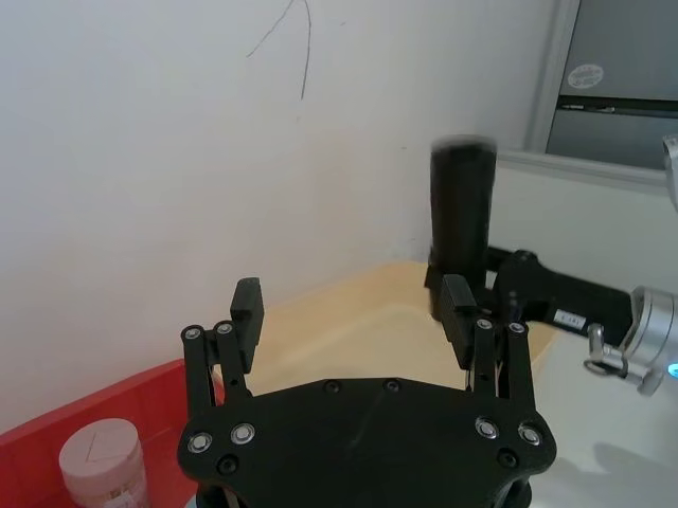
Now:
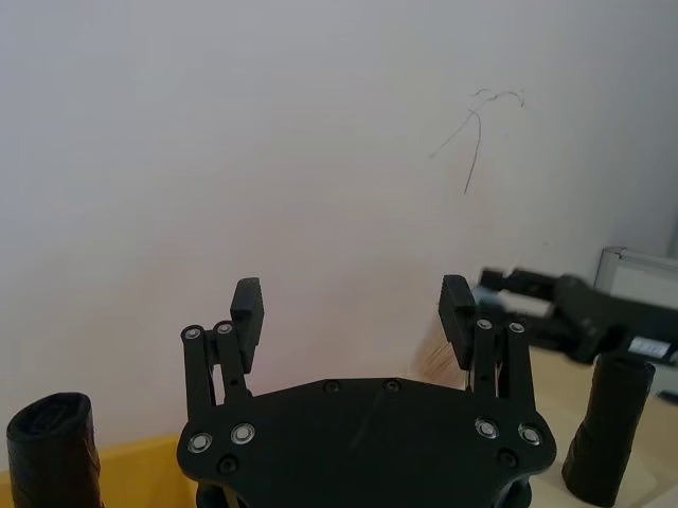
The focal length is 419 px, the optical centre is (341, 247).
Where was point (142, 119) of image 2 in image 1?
out of view
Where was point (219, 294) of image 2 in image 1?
out of view
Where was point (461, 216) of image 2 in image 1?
[302, 125]
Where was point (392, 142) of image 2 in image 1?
[191, 34]
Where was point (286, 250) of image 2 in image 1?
[64, 190]
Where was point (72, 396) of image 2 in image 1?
out of view
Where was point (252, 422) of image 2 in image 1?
on the gripper
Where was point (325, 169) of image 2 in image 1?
[96, 76]
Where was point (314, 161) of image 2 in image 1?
[73, 65]
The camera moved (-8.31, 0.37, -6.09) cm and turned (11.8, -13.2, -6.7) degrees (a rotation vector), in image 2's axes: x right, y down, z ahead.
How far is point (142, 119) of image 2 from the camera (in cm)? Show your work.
Same point in image 1: out of view, so can't triangulate
Depth ~ 35.1 cm
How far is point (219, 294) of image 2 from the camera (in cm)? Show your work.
Same point in image 1: out of view, so can't triangulate
Depth ~ 42.8 cm
